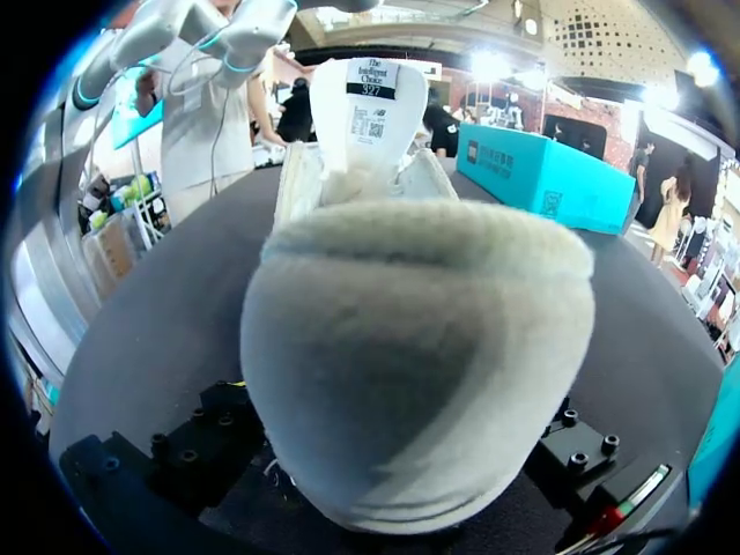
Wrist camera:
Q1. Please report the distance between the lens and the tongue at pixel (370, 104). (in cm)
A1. It's about 12.0 centimetres away.

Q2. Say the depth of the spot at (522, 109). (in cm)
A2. Depth: 300.1 centimetres.

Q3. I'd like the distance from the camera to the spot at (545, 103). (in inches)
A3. I'd say 127.3 inches.

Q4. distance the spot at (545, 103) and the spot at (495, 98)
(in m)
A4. My estimate is 1.370 metres.

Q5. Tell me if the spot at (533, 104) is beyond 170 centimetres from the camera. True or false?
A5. True

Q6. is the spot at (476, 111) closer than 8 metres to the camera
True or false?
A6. True

